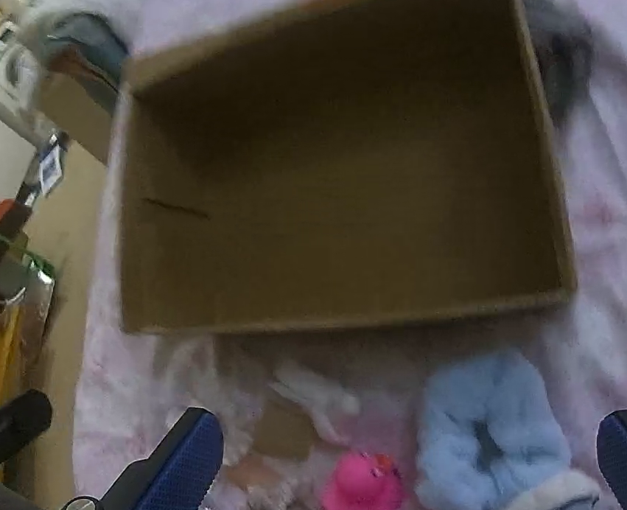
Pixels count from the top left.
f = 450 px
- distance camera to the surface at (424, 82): 28.3cm.
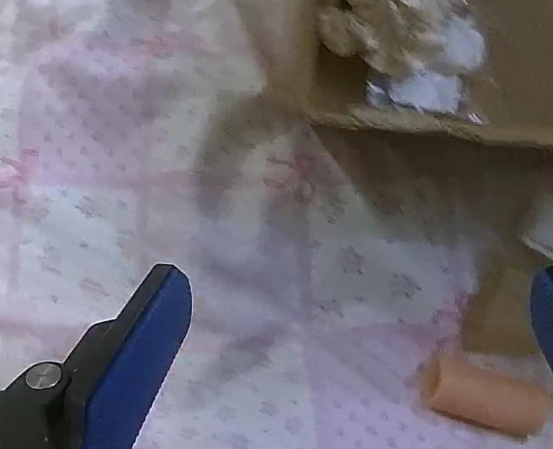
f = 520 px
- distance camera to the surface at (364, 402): 19.4cm.
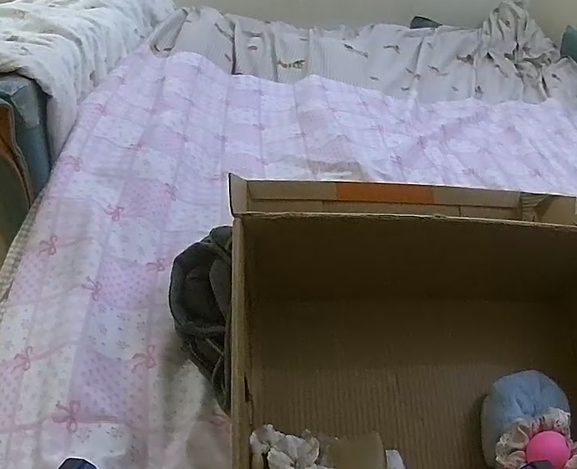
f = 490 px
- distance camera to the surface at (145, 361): 38.0cm.
